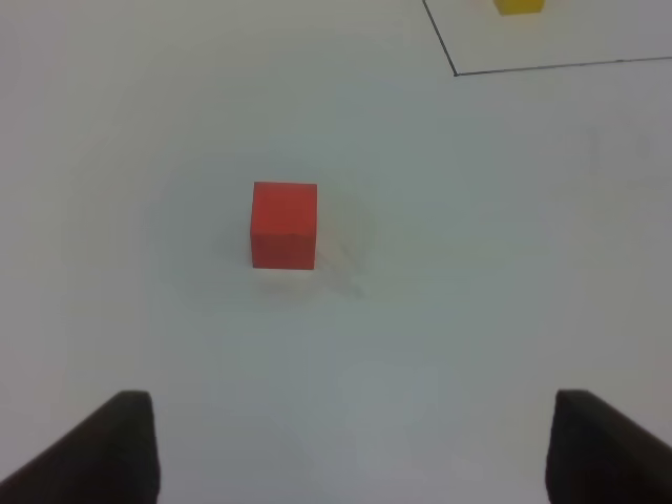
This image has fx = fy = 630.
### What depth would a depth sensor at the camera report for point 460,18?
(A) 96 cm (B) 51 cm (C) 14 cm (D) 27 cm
B

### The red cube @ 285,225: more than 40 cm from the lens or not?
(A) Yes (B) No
B

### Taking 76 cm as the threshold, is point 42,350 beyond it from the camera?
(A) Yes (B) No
B

